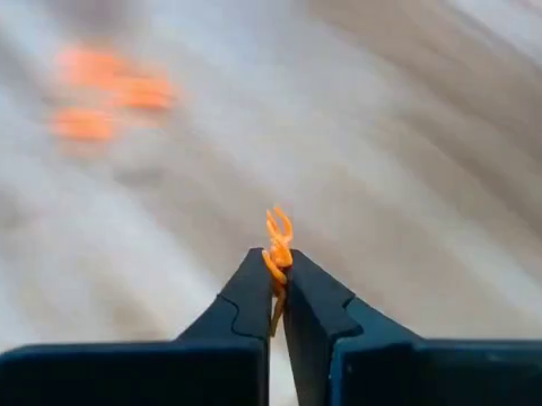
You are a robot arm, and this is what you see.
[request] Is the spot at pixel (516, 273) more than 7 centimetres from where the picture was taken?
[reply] yes
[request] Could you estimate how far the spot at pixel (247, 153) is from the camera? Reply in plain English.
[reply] Roughly 17.8 centimetres from the viewpoint.
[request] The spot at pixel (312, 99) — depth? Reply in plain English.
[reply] The spot at pixel (312, 99) sits about 17.0 centimetres away.
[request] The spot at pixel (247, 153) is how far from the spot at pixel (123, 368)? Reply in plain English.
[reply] About 15.0 centimetres.
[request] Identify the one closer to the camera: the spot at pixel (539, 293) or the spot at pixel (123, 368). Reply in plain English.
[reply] The spot at pixel (123, 368) is closest.
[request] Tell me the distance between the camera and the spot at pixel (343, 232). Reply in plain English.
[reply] 17.0 centimetres or so.
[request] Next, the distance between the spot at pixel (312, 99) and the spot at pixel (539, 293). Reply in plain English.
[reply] 12.4 centimetres or so.
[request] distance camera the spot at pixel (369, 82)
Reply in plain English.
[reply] The depth is 16.4 centimetres.
